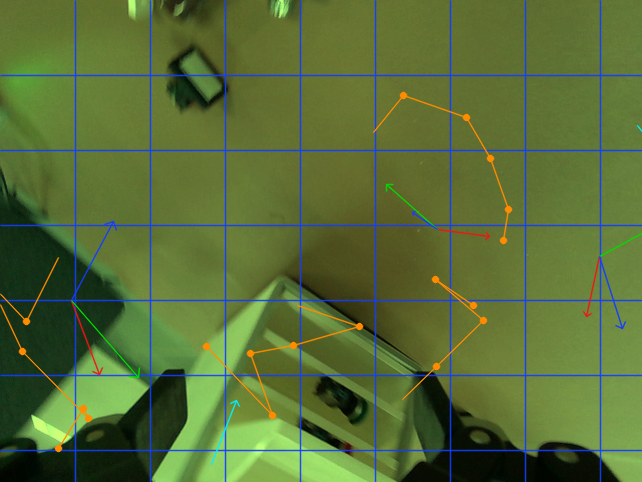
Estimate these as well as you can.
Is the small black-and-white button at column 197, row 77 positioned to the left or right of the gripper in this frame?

Left

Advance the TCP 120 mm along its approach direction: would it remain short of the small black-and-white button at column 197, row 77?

Yep

